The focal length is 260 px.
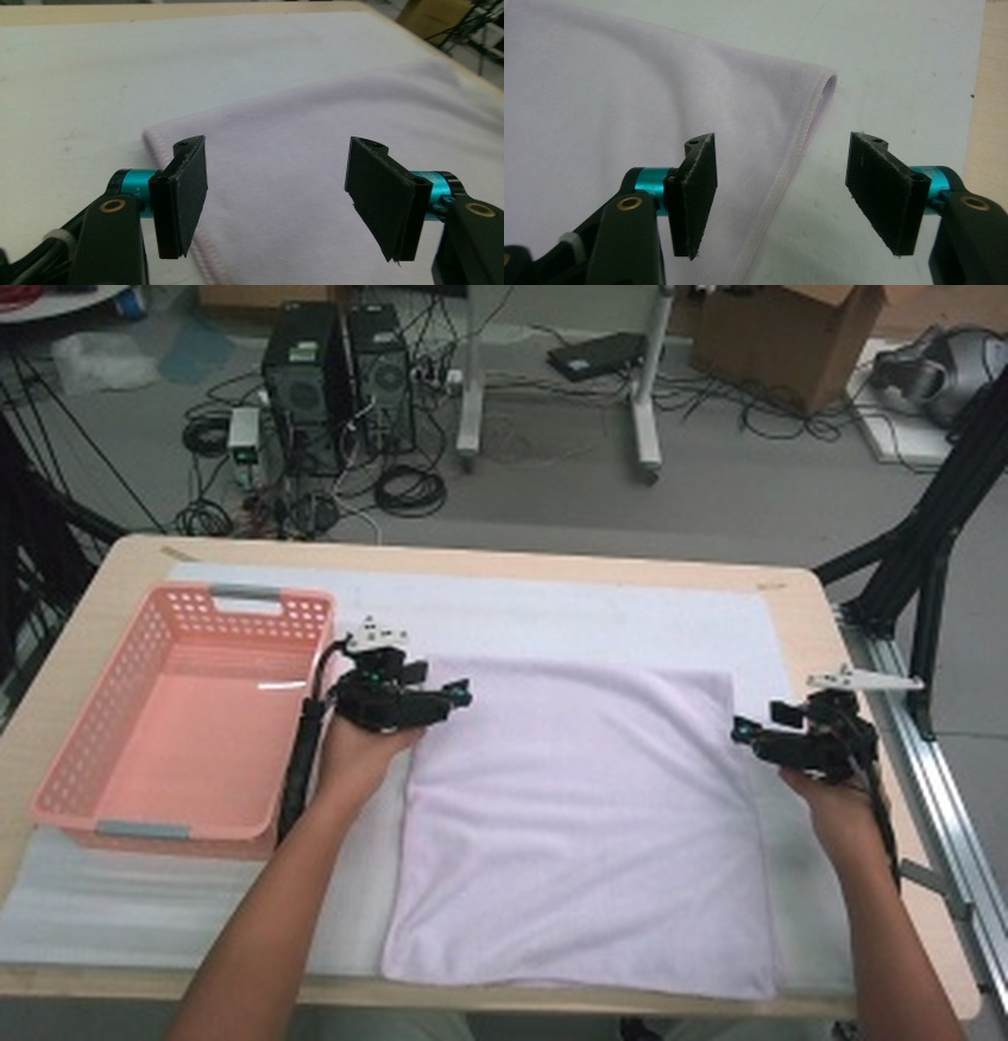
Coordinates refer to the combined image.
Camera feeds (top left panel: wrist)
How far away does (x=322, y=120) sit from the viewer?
219 mm

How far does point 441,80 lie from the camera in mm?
338

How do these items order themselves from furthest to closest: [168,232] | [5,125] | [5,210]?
[5,125]
[5,210]
[168,232]

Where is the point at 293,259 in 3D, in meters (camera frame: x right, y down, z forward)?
(0.022, 0.062, 0.137)

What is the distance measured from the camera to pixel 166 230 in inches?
2.66

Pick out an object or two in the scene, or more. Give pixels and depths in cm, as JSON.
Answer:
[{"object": "towel", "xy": [286, 113], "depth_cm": 21.4}]

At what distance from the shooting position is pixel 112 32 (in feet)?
0.741

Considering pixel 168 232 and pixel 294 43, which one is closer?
pixel 168 232

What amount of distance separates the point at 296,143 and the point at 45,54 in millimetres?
197

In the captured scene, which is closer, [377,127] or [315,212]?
[315,212]

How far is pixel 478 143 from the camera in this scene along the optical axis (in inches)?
10.27

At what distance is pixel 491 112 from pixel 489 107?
0.038 feet

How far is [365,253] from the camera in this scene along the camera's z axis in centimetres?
15.0

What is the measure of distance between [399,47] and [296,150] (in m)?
0.298

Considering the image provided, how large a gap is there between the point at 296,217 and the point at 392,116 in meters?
0.163

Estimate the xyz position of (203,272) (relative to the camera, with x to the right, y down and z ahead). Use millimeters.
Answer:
(-23, 62, 122)

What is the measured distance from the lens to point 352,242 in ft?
0.499

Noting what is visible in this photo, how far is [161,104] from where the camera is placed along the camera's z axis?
185mm
